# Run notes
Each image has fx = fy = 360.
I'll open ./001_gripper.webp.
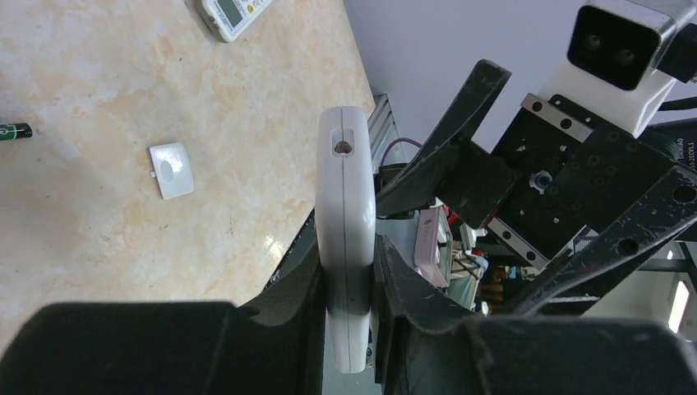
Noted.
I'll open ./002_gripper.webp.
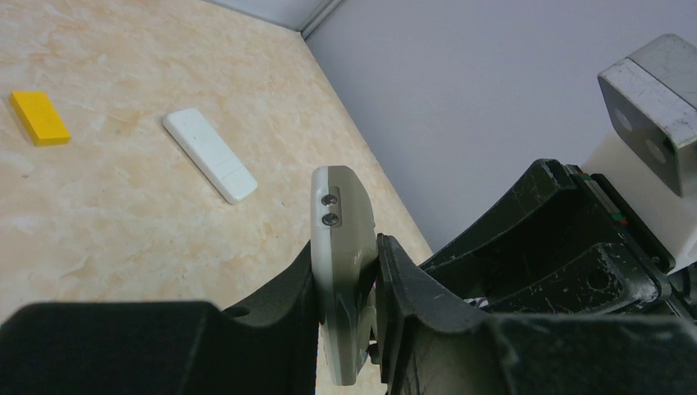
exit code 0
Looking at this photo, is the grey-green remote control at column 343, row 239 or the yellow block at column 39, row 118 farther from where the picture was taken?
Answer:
the yellow block
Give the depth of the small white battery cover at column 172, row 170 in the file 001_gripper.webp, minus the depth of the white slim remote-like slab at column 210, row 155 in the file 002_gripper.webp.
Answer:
-10.9 centimetres
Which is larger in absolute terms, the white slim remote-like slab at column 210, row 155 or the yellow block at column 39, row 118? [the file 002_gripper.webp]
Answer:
the white slim remote-like slab
